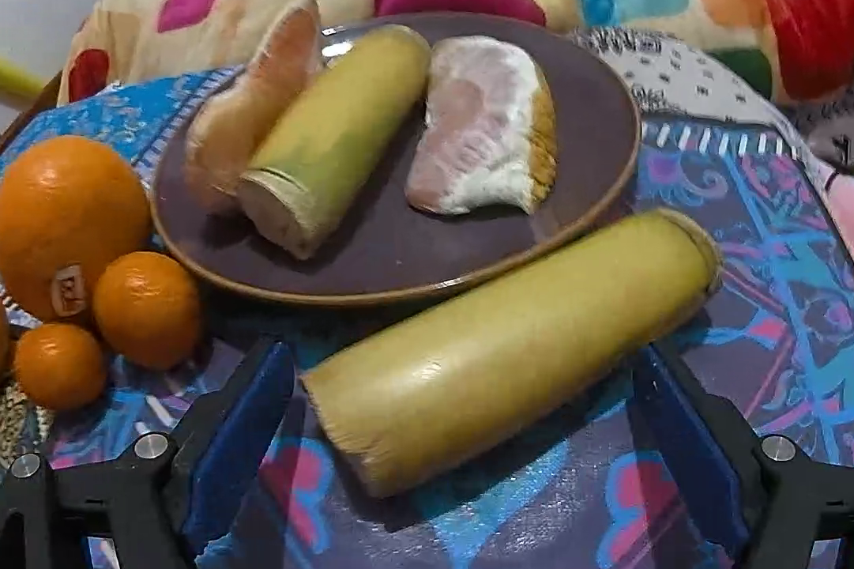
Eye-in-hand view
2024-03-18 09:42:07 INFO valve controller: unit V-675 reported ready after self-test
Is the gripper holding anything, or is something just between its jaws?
A yellow-green cylindrical piece is between its jaws
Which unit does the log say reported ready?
V-675
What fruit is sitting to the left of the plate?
Oranges of different sizes
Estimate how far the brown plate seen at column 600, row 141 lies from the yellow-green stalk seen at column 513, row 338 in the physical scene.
About 9.4 cm.
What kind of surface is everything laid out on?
Everything is on a colourful patterned cloth in blue, purple and pink.
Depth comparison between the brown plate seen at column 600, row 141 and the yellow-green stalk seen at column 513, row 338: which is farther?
The brown plate.
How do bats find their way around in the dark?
Many bats use echolocation, making calls and listening for the echoes.
